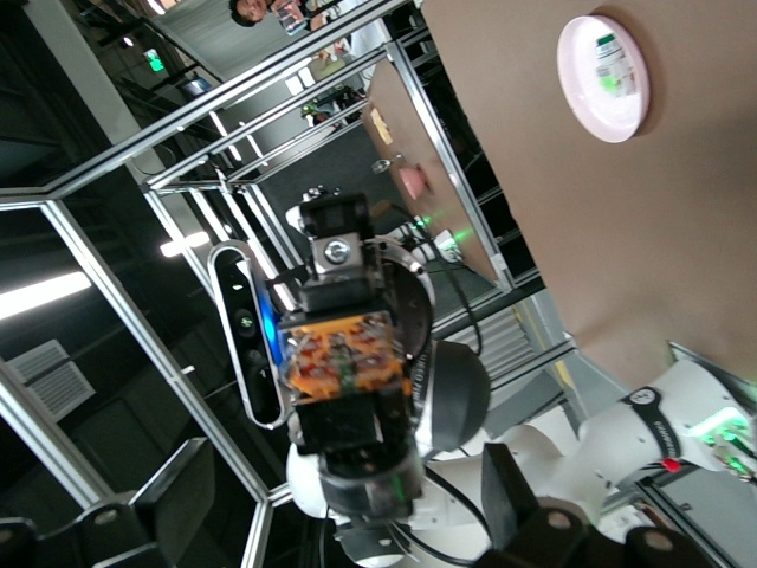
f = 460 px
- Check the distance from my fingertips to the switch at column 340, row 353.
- About 0.054 metres.
